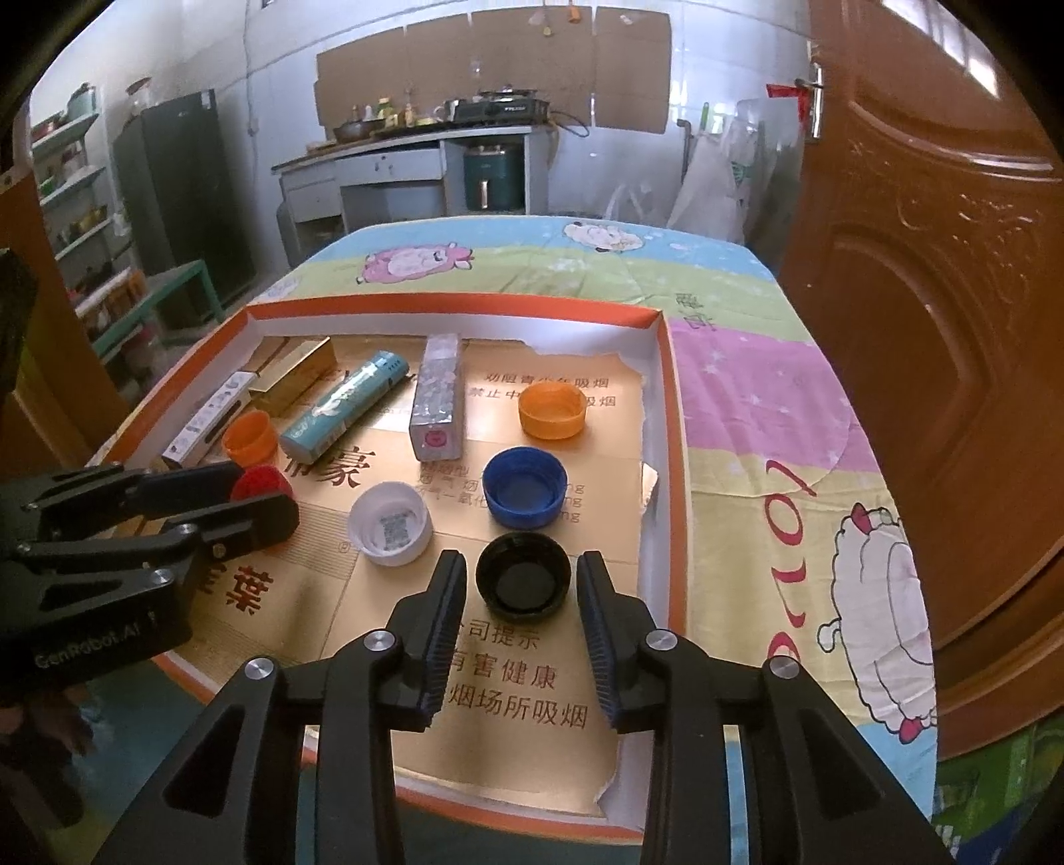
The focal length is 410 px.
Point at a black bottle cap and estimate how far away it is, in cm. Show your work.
Pixel: (523, 571)
Endpoints: (523, 531), (523, 623)
Apparent size = 623 - 531 = 92 px
Real size: about 2.9 cm
Distance = focal length * real size / apparent size = 410 * 2.9 / 92 = 12.9 cm
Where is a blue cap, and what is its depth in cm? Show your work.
Pixel: (526, 482)
Endpoints: (483, 488), (566, 488)
Apparent size = 566 - 483 = 83 px
Real size: about 3.0 cm
Distance = focal length * real size / apparent size = 410 * 3.0 / 83 = 14.8 cm
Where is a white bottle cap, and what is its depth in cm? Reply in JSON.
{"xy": [390, 523], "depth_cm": 14.8}
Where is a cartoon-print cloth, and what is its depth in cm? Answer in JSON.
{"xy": [803, 569], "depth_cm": 13.6}
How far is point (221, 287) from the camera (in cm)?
192.8
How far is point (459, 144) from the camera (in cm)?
124.6
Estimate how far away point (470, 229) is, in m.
0.427
